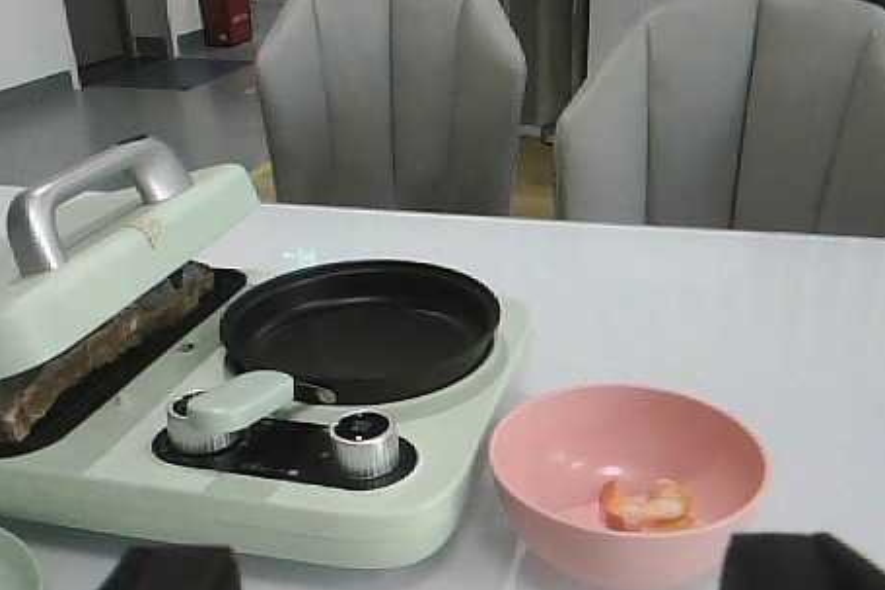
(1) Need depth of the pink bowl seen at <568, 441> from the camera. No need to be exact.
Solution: The depth is 0.51 meters.
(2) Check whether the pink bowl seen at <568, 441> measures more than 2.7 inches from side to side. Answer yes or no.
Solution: yes
